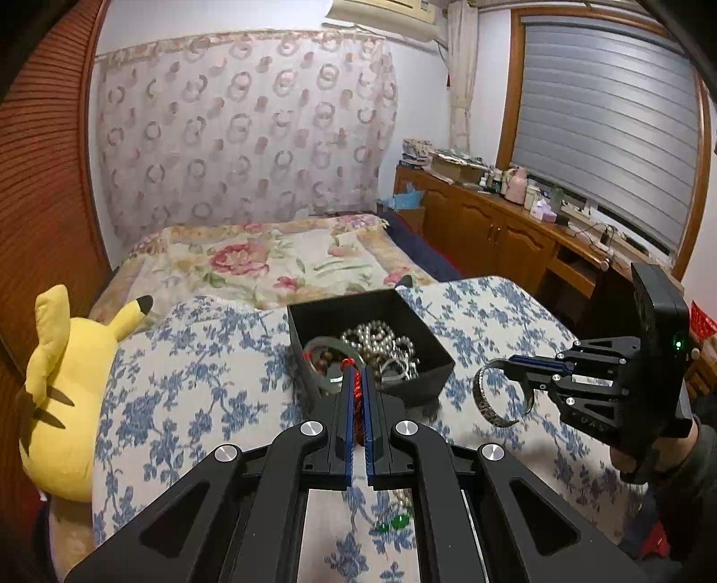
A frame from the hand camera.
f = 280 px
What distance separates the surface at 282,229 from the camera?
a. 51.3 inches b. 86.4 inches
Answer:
a
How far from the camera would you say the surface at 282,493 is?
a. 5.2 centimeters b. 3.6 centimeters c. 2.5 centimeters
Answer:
a
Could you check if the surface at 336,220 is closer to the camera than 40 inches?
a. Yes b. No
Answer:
b
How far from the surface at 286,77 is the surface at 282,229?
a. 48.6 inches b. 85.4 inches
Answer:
a
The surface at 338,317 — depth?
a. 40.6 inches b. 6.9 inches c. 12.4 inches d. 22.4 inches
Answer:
c
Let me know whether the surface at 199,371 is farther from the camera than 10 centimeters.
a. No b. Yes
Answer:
b
